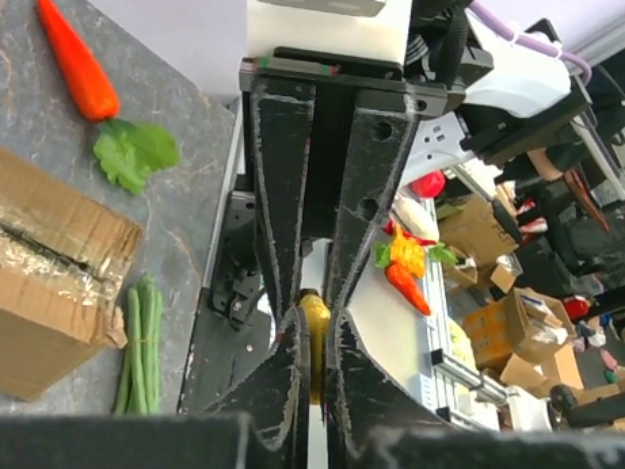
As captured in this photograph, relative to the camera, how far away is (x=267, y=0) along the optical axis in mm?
169

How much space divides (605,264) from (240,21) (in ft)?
11.751

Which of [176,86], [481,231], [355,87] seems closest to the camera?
[355,87]

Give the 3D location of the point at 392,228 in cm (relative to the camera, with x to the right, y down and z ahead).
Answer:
(15.3, -1.1, 101.3)

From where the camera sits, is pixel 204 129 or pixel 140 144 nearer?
pixel 140 144

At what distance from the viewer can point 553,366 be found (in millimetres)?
2328

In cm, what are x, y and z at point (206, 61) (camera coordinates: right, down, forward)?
(-16.4, -26.9, 83.6)

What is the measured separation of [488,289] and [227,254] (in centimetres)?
229.9

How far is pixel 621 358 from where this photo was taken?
3814mm

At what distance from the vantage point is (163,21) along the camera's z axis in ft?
2.571

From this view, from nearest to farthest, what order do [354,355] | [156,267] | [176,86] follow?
[354,355] < [156,267] < [176,86]

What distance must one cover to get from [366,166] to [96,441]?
0.584ft

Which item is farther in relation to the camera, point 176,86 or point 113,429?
point 176,86

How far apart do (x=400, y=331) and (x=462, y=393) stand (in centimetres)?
20.8

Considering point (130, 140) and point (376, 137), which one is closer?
point (376, 137)

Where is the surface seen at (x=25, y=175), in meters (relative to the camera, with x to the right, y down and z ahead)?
(-0.211, -0.043, 0.396)

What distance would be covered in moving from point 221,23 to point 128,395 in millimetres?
545

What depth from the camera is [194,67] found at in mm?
842

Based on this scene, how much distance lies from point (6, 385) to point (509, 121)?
509 mm

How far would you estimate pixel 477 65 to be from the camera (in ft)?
1.130

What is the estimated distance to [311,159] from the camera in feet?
0.743

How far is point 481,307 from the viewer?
9.004 feet

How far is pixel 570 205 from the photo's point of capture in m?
3.388
